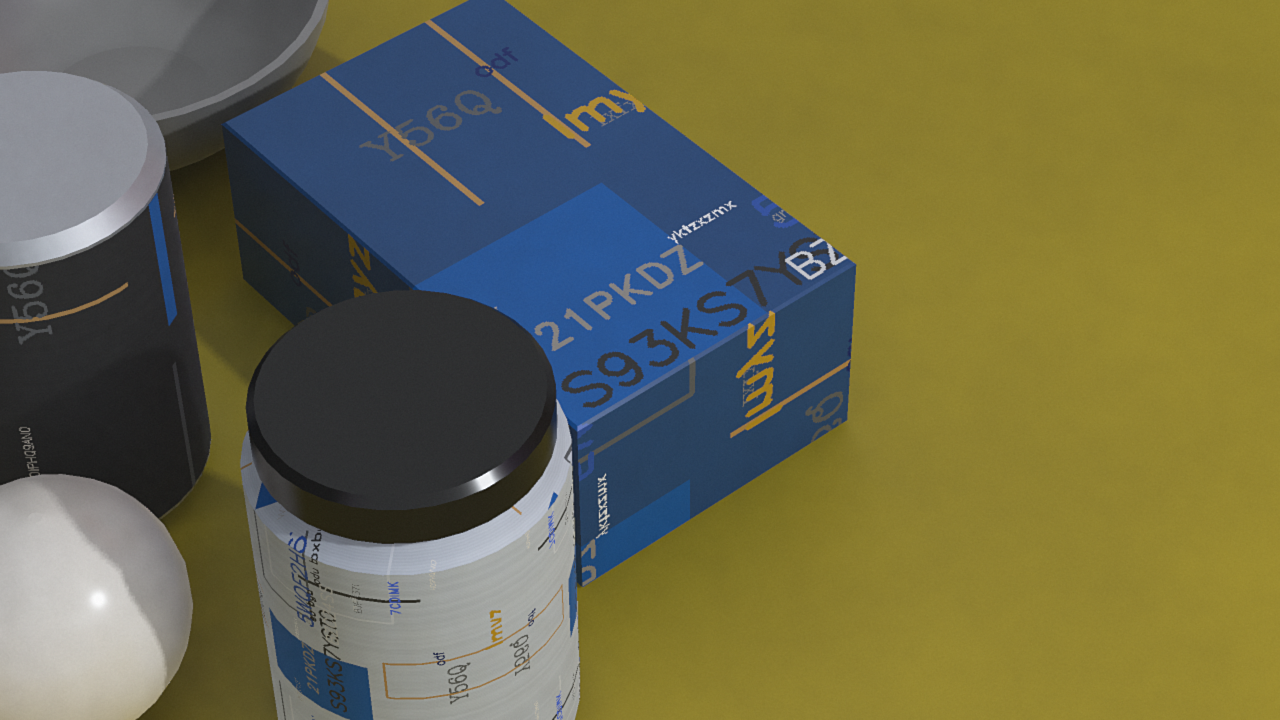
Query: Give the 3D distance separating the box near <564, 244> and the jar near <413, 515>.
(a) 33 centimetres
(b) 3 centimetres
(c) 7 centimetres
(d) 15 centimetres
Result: (d) 15 centimetres
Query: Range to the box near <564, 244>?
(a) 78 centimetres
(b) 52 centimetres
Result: (a) 78 centimetres
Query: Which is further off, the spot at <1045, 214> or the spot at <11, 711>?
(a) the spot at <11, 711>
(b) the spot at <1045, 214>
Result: (b) the spot at <1045, 214>
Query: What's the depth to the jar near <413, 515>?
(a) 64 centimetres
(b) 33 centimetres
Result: (a) 64 centimetres
